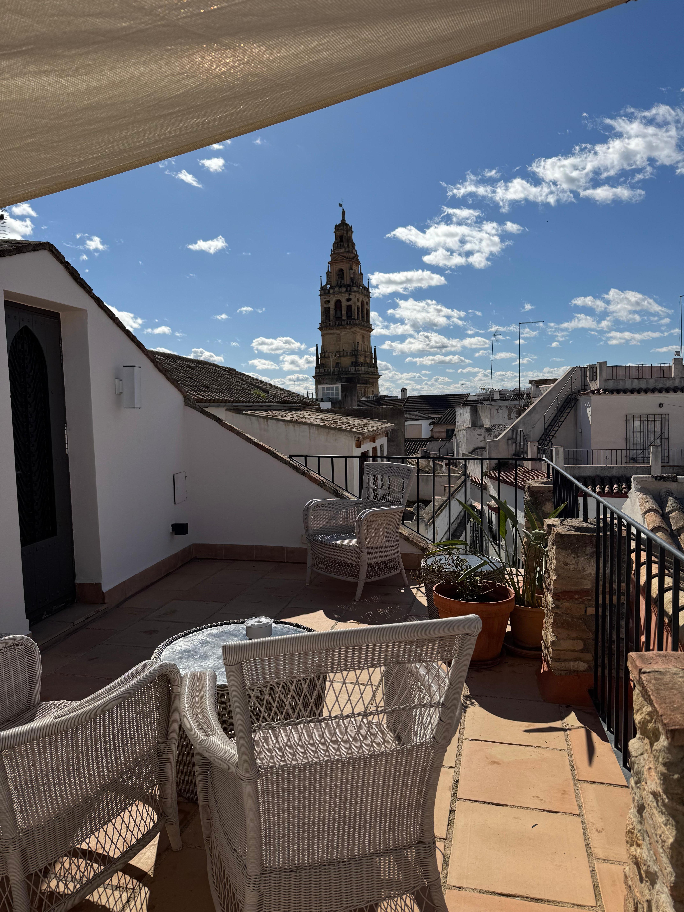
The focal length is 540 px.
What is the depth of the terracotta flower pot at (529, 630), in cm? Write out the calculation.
Edges: (527, 606), (527, 649)
True size ≈ 23.5 cm
Size in pixels = 649 - 606 = 43 px
Depth = focal length × true size / size in pixels = 540 × 23.5 / 43 = 295.1 cm
